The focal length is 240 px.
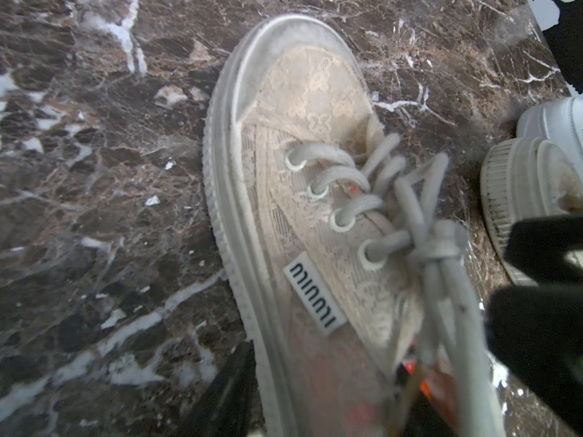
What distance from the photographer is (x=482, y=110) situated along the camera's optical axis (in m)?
0.265

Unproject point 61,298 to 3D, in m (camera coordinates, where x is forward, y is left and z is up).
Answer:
(0.108, 0.093, -0.031)

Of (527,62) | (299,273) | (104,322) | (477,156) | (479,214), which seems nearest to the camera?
(299,273)

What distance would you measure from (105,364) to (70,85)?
0.405 feet

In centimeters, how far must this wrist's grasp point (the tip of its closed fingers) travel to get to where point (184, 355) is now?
6.0

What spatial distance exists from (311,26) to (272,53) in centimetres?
3.1

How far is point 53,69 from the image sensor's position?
0.412 ft

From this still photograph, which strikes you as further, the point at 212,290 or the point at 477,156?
the point at 477,156

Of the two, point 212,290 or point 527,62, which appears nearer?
point 212,290

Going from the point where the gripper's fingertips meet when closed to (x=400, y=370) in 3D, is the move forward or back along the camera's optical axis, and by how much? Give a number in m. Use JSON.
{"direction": "back", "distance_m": 0.022}

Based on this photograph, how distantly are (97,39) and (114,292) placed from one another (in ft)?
0.411

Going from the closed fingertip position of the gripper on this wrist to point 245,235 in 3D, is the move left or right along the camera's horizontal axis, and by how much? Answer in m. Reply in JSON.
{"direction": "left", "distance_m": 0.025}

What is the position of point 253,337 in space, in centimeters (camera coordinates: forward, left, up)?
(10.4, 1.5, -4.6)

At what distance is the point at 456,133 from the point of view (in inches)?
9.28

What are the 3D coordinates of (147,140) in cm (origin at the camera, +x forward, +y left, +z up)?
(13.3, 7.5, 3.8)

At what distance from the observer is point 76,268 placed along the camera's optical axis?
11.2 cm

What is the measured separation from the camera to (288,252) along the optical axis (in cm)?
9.2

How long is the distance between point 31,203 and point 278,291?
112 millimetres

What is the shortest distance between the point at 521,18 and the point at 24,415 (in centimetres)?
68.3

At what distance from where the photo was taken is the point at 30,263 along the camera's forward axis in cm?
10.7

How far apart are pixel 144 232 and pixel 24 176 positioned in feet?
0.167

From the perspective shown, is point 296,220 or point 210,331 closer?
point 296,220

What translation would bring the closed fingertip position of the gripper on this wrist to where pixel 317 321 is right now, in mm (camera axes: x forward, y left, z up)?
(-16, -2, 17)

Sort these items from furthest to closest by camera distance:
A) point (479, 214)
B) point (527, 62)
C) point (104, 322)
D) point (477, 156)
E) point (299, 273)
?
point (527, 62)
point (477, 156)
point (479, 214)
point (104, 322)
point (299, 273)

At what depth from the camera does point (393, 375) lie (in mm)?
72

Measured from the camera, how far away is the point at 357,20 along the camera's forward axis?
0.221 m

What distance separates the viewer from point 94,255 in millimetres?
115
